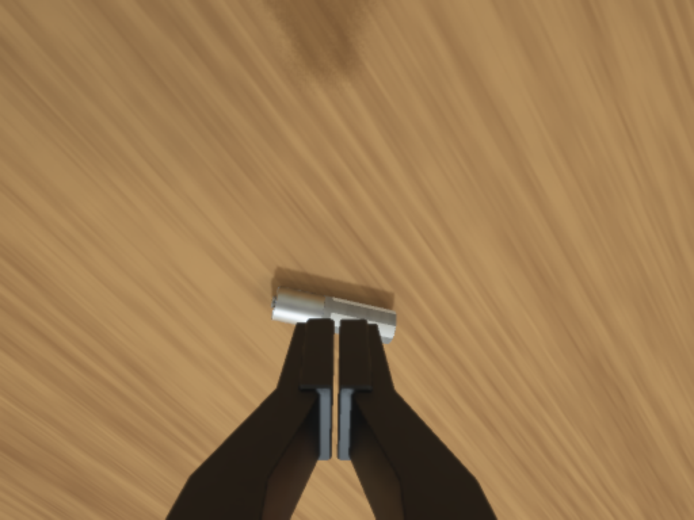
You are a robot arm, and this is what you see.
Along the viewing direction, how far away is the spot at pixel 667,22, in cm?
16.6cm
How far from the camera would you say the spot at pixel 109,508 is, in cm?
27.1cm
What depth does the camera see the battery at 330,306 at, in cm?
20.1cm
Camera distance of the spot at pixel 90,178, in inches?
7.3in
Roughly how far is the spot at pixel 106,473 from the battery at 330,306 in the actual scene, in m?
0.158m
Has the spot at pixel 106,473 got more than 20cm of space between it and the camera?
yes
